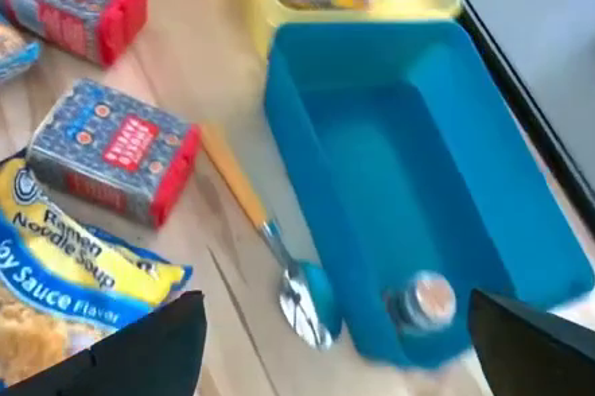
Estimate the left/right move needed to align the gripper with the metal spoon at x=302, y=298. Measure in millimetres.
Close to 15 mm left.
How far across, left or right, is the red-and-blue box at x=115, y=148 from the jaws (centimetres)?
Approximately 12.7 cm left.
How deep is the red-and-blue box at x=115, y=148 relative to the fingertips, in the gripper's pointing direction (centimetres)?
Approx. 16.9 cm.
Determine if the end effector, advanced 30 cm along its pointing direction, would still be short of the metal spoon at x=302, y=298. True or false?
false
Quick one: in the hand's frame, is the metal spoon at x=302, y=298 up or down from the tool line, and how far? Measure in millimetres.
Shift 90 mm down.
